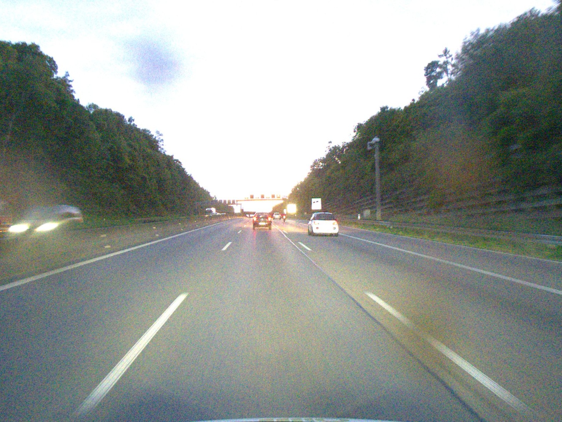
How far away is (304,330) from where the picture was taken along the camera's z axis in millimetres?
7373

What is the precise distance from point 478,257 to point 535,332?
1240 cm

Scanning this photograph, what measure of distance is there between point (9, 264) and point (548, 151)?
88.6ft

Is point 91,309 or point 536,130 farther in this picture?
point 536,130

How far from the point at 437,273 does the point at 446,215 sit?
1239 inches

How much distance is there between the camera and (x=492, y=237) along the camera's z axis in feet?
86.2

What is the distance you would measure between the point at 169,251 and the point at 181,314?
1312cm

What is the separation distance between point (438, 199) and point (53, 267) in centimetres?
3518

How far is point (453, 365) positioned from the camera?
570 cm

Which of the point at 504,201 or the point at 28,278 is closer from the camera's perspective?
the point at 28,278

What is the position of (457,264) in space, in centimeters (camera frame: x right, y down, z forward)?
(518, 149, 1673)

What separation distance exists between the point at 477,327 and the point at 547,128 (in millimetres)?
26763

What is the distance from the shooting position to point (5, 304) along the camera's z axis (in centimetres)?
930

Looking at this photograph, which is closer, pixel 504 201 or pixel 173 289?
pixel 173 289

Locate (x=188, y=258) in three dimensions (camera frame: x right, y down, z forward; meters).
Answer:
(-3.01, 1.46, 18.37)

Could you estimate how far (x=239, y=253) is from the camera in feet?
66.9

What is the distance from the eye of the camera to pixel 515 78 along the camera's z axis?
45788mm

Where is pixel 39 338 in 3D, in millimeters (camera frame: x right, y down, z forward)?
(-2925, 1473, 6844)

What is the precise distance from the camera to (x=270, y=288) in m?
11.2

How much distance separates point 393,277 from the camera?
13266mm

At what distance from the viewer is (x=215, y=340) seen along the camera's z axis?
22.0ft

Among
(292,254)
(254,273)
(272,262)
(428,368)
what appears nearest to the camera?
(428,368)

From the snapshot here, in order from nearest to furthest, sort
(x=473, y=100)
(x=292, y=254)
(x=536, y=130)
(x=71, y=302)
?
1. (x=71, y=302)
2. (x=292, y=254)
3. (x=536, y=130)
4. (x=473, y=100)
